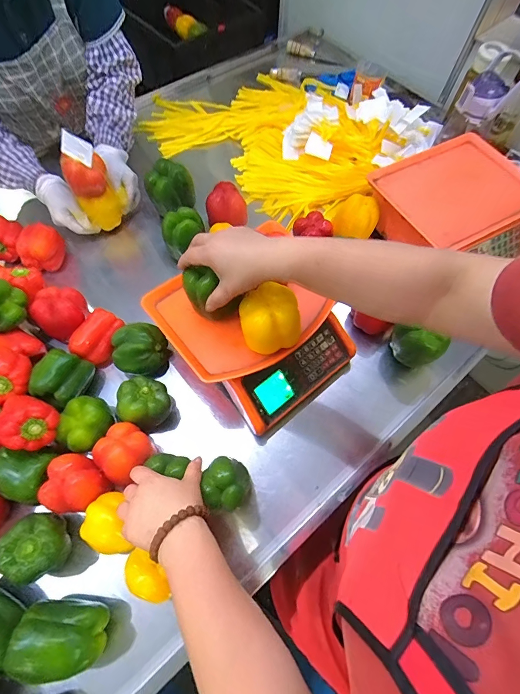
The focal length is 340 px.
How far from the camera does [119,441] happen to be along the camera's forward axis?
48.7 cm

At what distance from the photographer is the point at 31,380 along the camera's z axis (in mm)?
520

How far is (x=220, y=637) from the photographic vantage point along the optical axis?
12.19 inches

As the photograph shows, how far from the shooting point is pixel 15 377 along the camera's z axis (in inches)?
20.54

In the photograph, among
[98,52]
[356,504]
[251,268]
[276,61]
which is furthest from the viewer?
[276,61]

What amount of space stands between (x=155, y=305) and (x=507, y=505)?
49.0 centimetres

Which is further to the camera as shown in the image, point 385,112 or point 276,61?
point 276,61

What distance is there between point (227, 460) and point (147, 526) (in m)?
0.140

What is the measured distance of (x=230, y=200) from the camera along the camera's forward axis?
0.697 m

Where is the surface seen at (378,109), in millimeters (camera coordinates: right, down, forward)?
(305, -613, 875)

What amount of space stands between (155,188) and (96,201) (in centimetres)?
12.3

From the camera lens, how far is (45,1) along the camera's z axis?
0.600 m

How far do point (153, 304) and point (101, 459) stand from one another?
0.242 meters

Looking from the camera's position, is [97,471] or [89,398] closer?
[97,471]

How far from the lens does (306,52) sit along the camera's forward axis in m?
1.113

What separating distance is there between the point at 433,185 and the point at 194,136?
62.4 cm

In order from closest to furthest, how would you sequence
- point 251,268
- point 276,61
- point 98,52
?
point 251,268
point 98,52
point 276,61

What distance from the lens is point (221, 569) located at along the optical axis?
35.3 cm

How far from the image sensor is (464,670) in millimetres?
178

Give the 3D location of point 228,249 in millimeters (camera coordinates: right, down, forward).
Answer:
(-37, -116, 402)

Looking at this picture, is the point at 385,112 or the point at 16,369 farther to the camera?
the point at 385,112

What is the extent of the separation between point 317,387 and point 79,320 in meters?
0.442

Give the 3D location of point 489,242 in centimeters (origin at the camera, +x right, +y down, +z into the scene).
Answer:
(45.8, -20.8, 67.6)
